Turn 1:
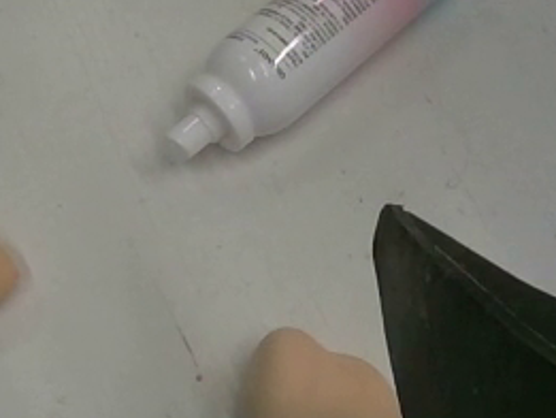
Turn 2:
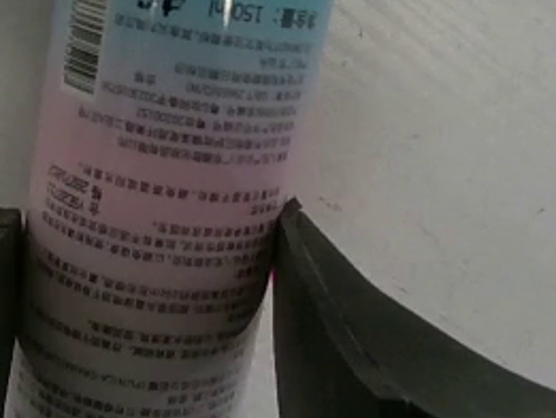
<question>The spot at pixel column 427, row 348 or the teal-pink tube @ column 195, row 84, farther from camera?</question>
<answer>the teal-pink tube @ column 195, row 84</answer>
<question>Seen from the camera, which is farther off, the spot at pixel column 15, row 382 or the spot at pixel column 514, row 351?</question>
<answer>the spot at pixel column 514, row 351</answer>
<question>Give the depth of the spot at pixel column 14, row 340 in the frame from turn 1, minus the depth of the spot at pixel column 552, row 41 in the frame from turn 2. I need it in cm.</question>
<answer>14.9 centimetres</answer>
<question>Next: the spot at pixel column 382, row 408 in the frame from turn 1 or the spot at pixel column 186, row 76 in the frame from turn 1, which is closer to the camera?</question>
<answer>the spot at pixel column 382, row 408 in the frame from turn 1</answer>
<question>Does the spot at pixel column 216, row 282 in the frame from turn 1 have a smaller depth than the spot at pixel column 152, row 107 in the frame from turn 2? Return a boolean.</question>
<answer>false</answer>
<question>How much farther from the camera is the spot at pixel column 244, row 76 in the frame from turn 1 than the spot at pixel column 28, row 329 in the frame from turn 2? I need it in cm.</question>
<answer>18.6 centimetres</answer>
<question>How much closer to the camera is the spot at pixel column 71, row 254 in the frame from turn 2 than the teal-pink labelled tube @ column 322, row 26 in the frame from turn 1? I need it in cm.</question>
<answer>20.5 centimetres</answer>
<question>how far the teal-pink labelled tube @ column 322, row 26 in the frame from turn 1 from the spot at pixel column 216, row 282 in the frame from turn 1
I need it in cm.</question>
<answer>about 11.0 centimetres</answer>
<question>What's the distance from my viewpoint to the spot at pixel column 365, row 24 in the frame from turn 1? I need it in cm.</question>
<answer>about 34.0 centimetres</answer>
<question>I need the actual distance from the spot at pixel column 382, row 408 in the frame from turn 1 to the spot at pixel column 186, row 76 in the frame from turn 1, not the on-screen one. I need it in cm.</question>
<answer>about 16.2 centimetres</answer>
